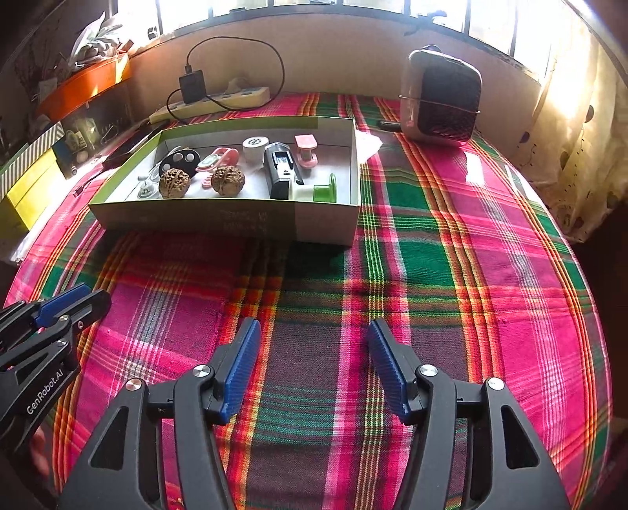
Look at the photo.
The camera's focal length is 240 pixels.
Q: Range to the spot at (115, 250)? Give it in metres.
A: It's 0.159 m away.
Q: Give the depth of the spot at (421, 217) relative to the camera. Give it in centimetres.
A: Estimated at 17.8 cm.
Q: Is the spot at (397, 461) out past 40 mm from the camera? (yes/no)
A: Yes.
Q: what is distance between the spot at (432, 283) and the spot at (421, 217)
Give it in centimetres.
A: Roughly 6.2 cm in a straight line.
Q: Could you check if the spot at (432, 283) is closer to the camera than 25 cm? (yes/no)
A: Yes.
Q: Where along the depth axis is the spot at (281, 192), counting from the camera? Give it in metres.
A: It's roughly 0.176 m from the lens.
